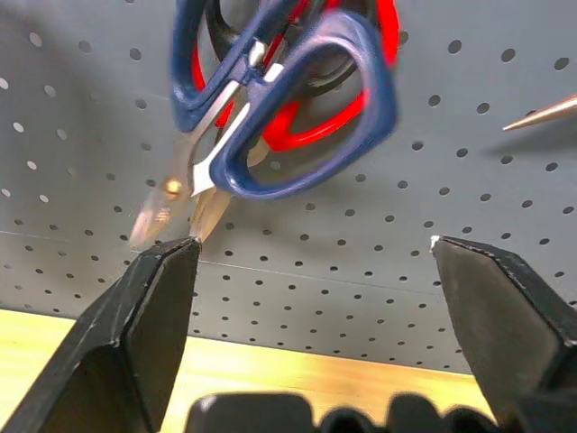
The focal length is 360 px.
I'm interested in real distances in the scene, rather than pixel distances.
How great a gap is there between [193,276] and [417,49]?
0.134 m

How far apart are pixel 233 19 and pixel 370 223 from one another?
131 millimetres

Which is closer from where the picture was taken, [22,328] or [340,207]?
[340,207]

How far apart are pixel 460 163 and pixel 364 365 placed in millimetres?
198

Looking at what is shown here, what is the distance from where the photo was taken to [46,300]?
30.1 centimetres

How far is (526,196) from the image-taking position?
19.1 centimetres

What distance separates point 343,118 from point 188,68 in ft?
0.237

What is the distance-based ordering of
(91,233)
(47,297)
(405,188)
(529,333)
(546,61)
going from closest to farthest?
(529,333)
(546,61)
(405,188)
(91,233)
(47,297)

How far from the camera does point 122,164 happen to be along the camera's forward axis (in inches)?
8.17

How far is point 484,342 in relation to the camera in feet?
0.267

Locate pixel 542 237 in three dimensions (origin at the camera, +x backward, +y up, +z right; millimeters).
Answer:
(-207, -11, 149)

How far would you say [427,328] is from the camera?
273 millimetres

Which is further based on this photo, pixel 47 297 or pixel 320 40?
pixel 47 297

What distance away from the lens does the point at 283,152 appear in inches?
7.50

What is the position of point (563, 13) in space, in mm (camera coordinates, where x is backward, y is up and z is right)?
(-142, 83, 111)

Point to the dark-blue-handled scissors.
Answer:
(361, 100)

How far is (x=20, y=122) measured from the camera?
19.7cm

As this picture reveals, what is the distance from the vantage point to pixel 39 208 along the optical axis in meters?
0.236
